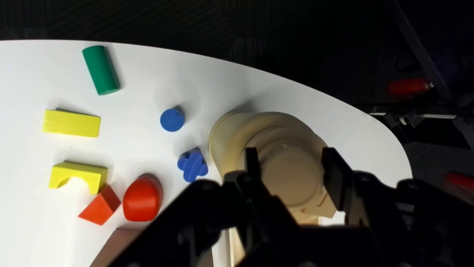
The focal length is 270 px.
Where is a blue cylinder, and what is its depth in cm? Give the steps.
Pixel: (173, 119)
Edge pixels: (161, 124), (184, 116)
Apparent size = √((184 - 161)² + (124 - 116)²) = 24 px
True size ≈ 3.1 cm
Depth = focal length × true size / apparent size = 270 × 3.1 / 24 = 34.9 cm
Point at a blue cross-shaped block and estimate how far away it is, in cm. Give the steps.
Pixel: (192, 165)
Edge pixels: (182, 170), (204, 159)
Apparent size = √((204 - 182)² + (170 - 159)²) = 25 px
True size ≈ 3.3 cm
Depth = focal length × true size / apparent size = 270 × 3.3 / 25 = 35.6 cm
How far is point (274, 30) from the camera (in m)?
1.21
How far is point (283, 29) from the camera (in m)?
1.21
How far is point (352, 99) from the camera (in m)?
1.29
